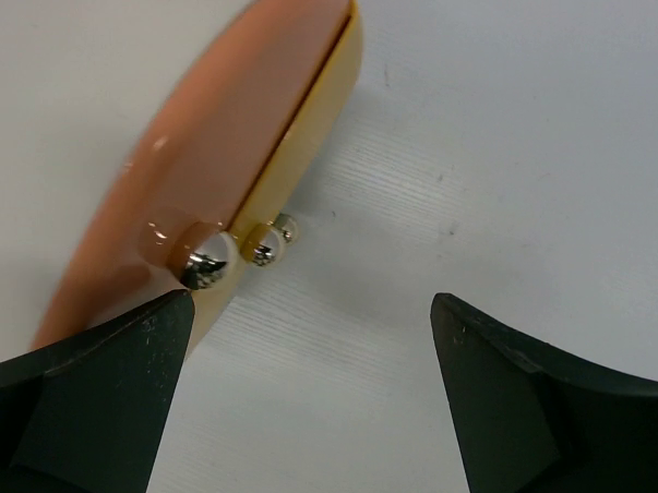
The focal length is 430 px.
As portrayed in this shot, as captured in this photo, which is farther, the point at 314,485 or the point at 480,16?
the point at 314,485

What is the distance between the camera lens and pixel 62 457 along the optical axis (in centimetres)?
7.8

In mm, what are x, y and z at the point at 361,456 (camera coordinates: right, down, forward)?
(28, 182, 365)

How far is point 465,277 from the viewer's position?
345 mm

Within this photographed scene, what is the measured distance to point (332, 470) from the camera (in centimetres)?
36.8

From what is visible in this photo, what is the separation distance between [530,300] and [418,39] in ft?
0.738

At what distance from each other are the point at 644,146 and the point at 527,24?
0.428 ft

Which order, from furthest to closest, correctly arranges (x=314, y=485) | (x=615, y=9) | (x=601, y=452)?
(x=314, y=485), (x=615, y=9), (x=601, y=452)

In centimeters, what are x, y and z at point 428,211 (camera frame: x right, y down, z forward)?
(7.9, -2.8, 34.2)

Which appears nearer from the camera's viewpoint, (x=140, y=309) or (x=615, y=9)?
(x=140, y=309)

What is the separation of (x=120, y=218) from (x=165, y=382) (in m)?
0.051

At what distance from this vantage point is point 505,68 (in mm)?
328

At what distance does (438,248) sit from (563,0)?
0.685 feet

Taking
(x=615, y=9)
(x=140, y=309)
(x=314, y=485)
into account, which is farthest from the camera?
(x=314, y=485)

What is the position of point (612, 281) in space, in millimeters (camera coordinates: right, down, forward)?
(227, 28, 339)

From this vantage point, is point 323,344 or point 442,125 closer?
point 442,125

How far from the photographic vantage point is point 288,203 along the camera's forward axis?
0.347m

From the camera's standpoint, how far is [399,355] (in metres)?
0.354

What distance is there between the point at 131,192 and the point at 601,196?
0.348 metres

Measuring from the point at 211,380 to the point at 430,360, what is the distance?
0.616 feet

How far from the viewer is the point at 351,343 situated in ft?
1.167

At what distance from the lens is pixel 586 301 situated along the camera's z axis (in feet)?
1.120

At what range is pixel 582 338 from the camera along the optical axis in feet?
1.129
